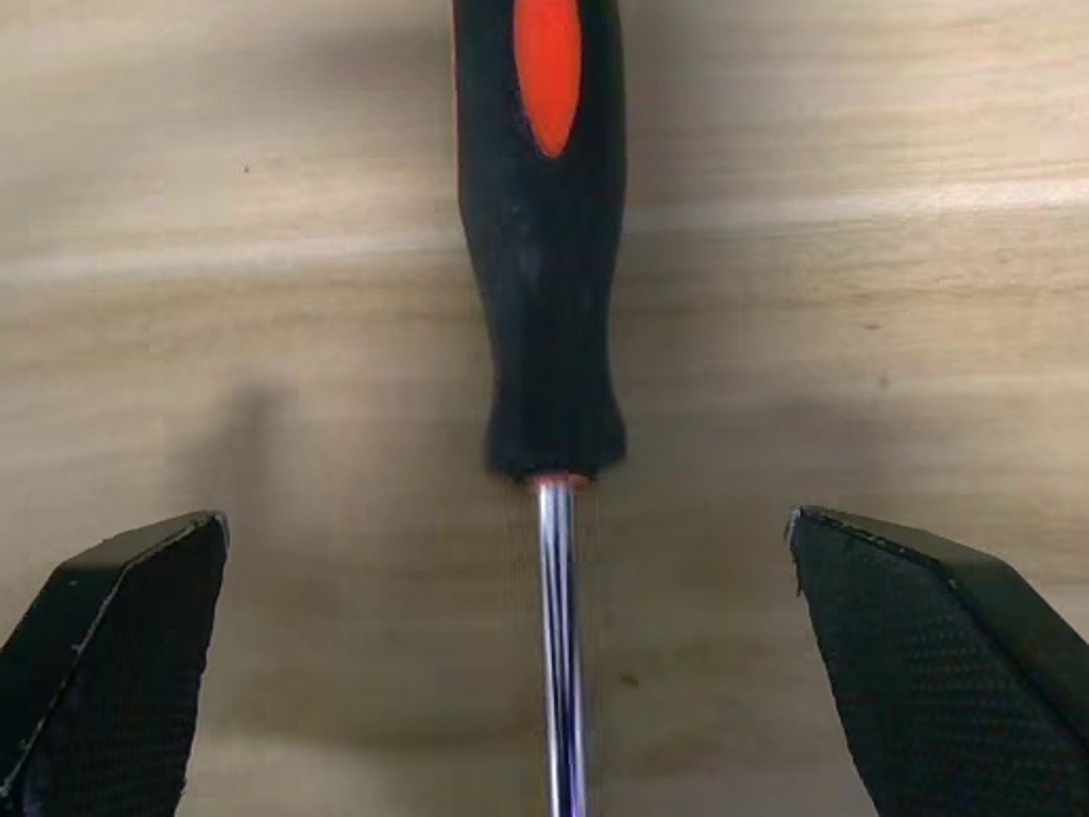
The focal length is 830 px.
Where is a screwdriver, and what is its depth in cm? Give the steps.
Location: (540, 81)
Opposite edges: (490, 462), (623, 457)
Span in the image = sqrt((623 - 490)^2 + (462 - 457)^2) = 133 px
Physical span: about 1.8 cm
Depth = focal length * physical span / span in the image = 830 * 1.8 / 133 = 11.2 cm
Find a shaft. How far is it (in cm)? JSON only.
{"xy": [552, 493], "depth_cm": 11.7}
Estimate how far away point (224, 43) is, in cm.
13.8
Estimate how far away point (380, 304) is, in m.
0.127
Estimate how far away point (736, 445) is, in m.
0.119
